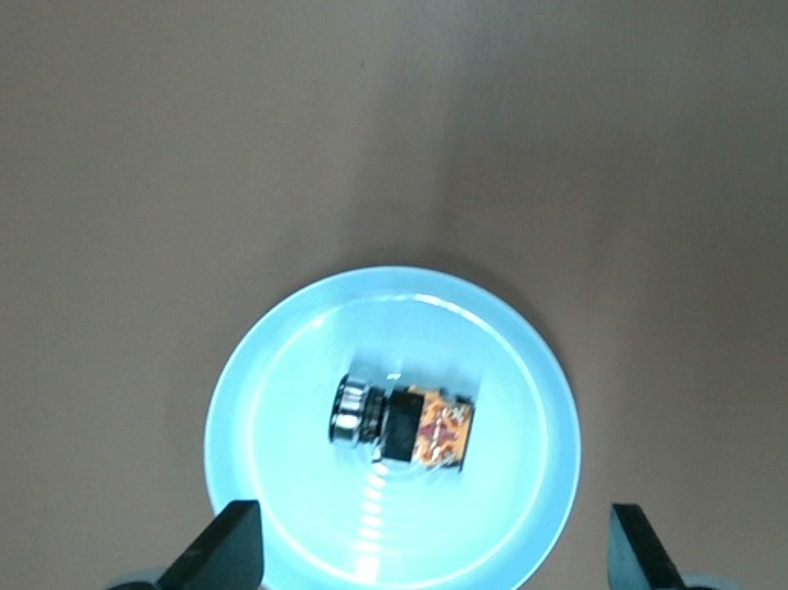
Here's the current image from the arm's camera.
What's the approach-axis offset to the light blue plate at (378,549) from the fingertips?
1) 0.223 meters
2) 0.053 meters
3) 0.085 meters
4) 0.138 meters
4) 0.138 meters
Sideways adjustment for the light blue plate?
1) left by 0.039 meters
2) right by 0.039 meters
1) left by 0.039 meters
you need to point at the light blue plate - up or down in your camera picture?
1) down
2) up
1) down
